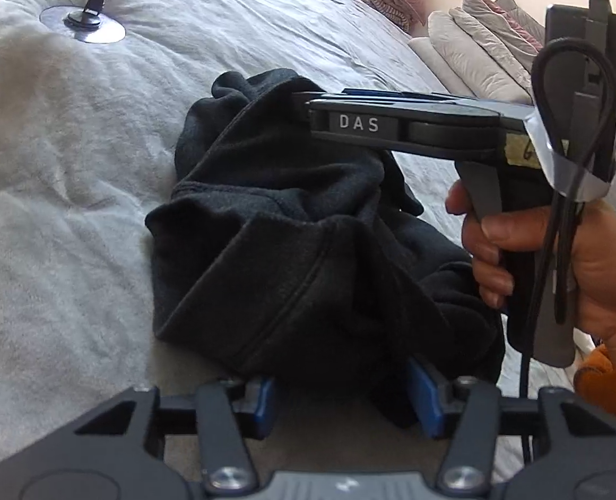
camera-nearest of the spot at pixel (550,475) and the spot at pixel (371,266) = the spot at pixel (550,475)
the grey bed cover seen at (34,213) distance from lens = 148 mm
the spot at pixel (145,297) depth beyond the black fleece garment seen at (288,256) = 27 mm
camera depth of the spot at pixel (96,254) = 160 mm
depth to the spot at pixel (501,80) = 1295 mm
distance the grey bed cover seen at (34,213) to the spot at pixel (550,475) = 200 mm
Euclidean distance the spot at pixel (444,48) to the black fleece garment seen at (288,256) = 1646 mm
